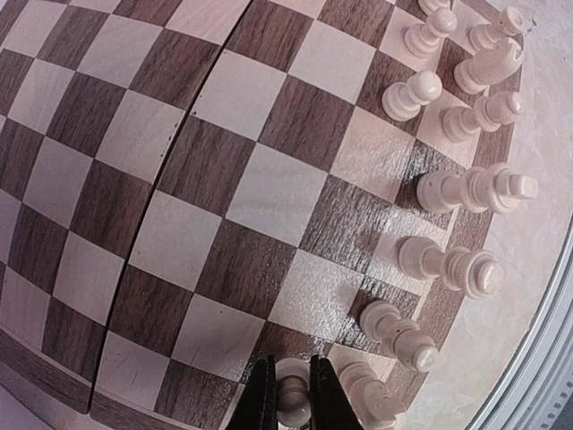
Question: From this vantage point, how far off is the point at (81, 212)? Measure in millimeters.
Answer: 107

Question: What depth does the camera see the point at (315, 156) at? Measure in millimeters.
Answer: 119

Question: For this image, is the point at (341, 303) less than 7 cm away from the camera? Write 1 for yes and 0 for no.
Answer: 0

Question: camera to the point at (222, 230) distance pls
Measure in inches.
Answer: 4.5

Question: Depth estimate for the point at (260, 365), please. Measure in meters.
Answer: 0.082

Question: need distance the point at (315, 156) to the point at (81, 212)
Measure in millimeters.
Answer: 96

